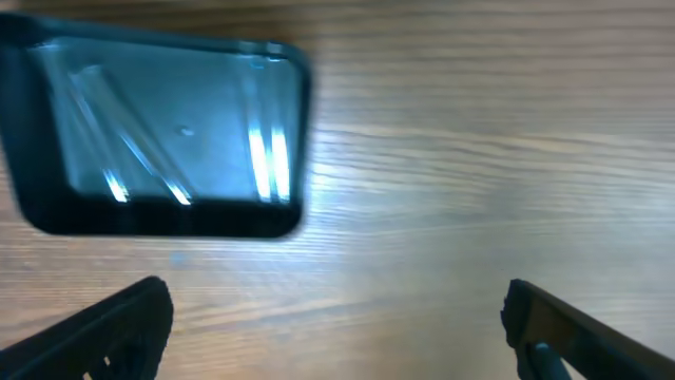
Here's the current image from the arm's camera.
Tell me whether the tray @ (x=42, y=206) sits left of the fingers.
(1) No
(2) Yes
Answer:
2
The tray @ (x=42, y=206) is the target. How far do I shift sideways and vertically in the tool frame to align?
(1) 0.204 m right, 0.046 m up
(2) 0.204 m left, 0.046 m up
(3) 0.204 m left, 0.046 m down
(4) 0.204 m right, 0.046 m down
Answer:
3
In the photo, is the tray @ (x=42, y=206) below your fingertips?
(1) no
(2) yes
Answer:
1
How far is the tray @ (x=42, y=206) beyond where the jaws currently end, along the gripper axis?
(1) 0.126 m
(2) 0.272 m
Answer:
1
